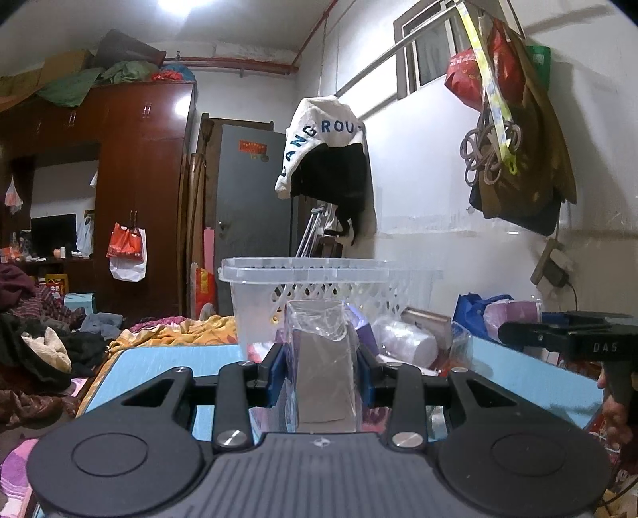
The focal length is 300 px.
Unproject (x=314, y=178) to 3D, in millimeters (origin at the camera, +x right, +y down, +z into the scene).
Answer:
(-24, -528, 1436)

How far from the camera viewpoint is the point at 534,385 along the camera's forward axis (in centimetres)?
28.8

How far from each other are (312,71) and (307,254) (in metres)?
1.832

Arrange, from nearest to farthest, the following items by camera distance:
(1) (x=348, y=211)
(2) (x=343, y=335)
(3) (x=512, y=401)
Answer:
(3) (x=512, y=401)
(2) (x=343, y=335)
(1) (x=348, y=211)

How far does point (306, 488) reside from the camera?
4.7 cm

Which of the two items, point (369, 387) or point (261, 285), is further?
point (261, 285)

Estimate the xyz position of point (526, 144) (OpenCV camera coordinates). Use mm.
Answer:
(462, -308, 488)

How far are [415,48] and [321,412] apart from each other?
1.756m

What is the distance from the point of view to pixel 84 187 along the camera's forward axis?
7.130 feet

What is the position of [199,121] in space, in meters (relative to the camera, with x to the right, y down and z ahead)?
(-1.252, -1.699, 2.607)

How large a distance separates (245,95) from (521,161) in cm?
311.8

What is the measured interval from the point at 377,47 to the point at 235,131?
170.2cm

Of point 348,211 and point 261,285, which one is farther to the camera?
point 348,211

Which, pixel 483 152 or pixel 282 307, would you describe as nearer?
pixel 282 307

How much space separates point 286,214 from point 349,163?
4.936ft

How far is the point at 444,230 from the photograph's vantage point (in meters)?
1.051

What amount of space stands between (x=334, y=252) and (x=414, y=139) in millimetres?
889

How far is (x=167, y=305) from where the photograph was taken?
2.285 metres

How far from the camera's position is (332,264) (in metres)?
0.504

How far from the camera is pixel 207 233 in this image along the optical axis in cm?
270.4

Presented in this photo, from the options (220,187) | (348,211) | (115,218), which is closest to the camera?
(348,211)

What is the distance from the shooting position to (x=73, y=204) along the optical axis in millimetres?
2153

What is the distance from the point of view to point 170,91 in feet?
6.509
